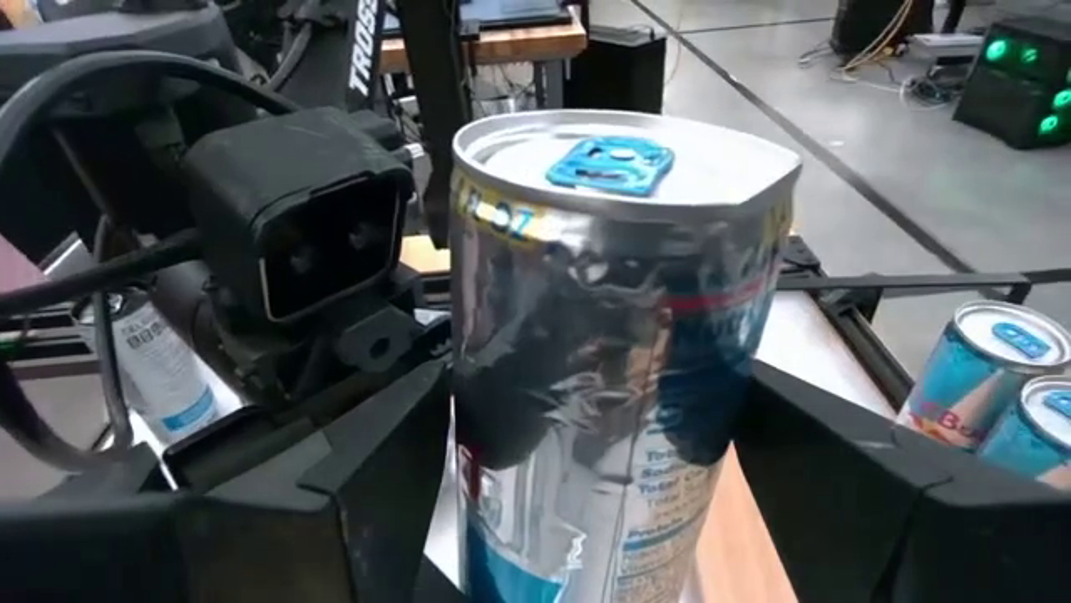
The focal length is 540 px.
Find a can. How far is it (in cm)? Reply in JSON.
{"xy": [1028, 444], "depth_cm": 25.2}
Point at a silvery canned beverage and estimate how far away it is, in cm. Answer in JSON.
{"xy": [623, 208], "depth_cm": 6.8}
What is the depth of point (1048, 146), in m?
2.583
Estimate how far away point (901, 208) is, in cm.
224.1
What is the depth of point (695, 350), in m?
0.078
